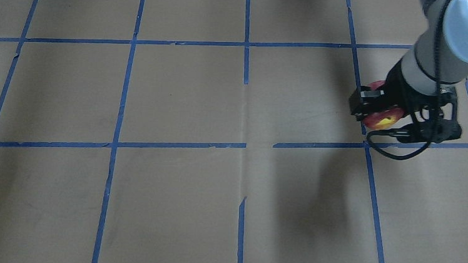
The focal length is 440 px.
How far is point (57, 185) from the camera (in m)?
0.799
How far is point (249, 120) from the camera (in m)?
0.879
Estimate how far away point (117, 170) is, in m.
0.813
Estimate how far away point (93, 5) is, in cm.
100.1
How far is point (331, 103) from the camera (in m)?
0.593
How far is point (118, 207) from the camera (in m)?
0.783
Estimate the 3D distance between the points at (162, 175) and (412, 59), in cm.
58.0
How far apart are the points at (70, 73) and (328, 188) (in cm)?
58.0
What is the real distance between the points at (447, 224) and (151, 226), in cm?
53.4
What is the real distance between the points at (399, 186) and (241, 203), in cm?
30.1
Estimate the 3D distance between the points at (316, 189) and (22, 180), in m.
0.541
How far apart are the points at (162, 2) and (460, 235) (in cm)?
79.4
